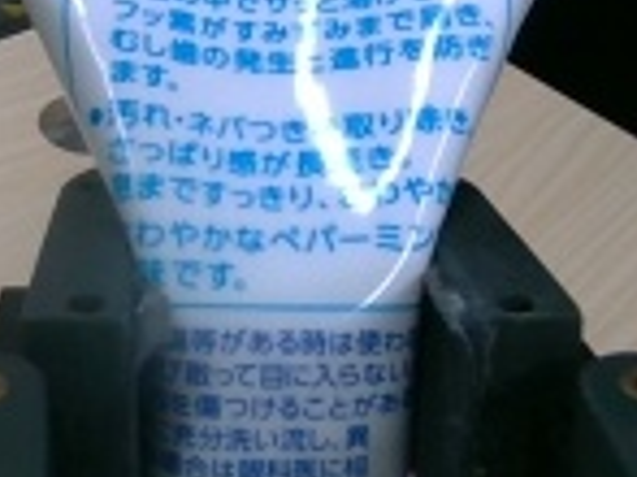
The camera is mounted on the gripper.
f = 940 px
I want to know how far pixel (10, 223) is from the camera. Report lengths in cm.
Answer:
Estimated at 40.4 cm.
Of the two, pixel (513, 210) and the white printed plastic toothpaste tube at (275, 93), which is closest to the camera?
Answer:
The white printed plastic toothpaste tube at (275, 93) is closer.
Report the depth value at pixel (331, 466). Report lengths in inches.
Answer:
About 3.5 in from the camera.
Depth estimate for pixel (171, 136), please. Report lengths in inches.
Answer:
It's roughly 3.4 in from the lens.
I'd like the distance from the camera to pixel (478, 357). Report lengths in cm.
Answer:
Somewhere near 8.0 cm.
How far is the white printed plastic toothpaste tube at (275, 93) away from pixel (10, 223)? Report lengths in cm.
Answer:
Estimated: 34.5 cm.
